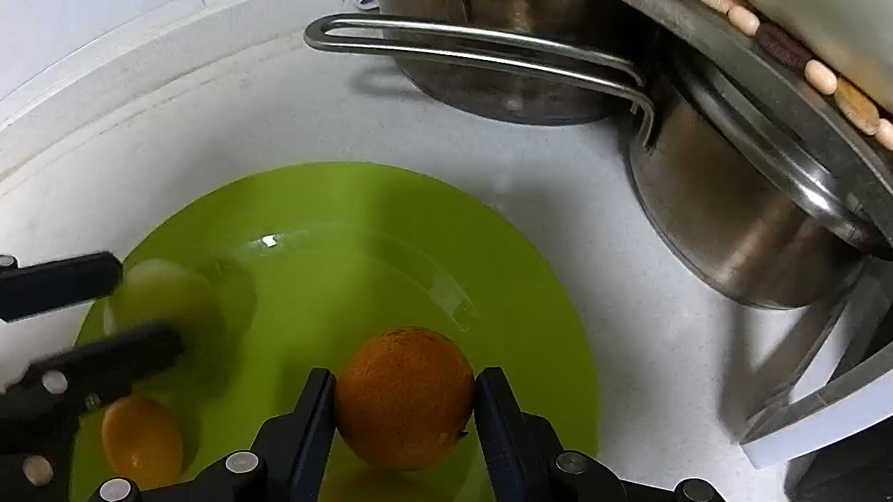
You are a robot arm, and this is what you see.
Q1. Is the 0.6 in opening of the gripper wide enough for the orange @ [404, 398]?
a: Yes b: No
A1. b

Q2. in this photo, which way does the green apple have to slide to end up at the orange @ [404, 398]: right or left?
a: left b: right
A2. b

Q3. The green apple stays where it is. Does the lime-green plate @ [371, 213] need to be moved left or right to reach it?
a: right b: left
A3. b

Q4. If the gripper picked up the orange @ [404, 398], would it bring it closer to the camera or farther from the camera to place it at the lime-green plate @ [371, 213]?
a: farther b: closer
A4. a

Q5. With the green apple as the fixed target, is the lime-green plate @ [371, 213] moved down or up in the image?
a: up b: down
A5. b

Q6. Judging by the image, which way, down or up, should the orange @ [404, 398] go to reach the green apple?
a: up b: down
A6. a

